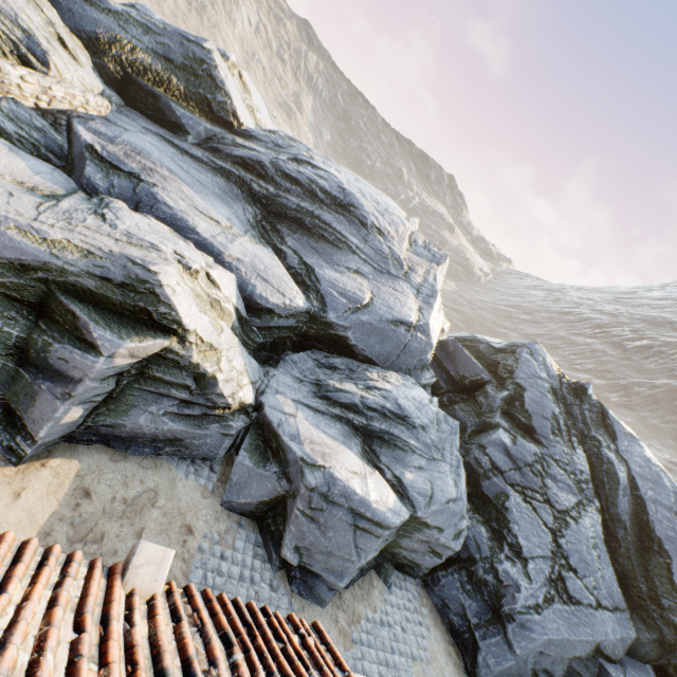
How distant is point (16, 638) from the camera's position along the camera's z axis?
1.96 m

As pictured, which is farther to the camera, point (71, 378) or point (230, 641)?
point (71, 378)

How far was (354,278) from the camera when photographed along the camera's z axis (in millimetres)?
12852

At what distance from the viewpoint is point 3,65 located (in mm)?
8727

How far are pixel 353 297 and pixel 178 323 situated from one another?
652 cm

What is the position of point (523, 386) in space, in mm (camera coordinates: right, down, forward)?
(7852, 2047, 14398)

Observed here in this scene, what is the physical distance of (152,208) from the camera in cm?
926

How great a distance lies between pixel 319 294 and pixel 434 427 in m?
5.69

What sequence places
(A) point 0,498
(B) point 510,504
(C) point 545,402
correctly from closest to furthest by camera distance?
(A) point 0,498, (B) point 510,504, (C) point 545,402

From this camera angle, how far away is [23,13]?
987 cm

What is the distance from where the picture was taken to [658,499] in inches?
491

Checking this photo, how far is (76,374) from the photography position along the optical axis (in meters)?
5.47

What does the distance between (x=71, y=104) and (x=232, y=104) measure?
25.0 feet

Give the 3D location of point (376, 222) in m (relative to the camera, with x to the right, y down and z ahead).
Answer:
(1.69, -5.22, 15.27)

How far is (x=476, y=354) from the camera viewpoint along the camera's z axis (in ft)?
59.9

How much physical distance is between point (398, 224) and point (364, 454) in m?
11.6

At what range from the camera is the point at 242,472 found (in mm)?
7555

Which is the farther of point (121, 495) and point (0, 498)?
point (121, 495)

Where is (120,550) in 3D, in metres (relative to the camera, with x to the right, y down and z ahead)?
(-3.75, 3.64, 5.81)

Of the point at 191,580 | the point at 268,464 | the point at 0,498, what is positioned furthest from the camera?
the point at 268,464

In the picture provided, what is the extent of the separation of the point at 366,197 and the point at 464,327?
6639cm

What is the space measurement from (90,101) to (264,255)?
299 inches

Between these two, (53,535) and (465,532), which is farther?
(465,532)
